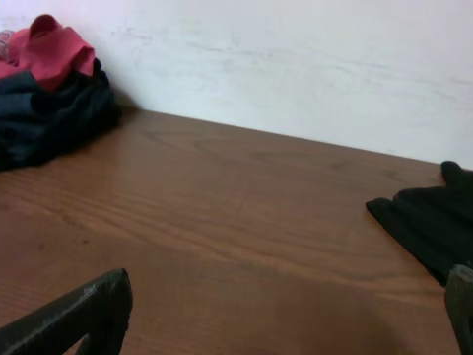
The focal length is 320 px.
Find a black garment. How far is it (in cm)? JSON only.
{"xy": [33, 122], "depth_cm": 40.7}
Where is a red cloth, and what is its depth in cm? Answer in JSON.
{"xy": [46, 49], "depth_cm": 45.6}
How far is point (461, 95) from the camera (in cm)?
54.6
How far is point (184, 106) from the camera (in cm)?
64.6
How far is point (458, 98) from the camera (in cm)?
54.9
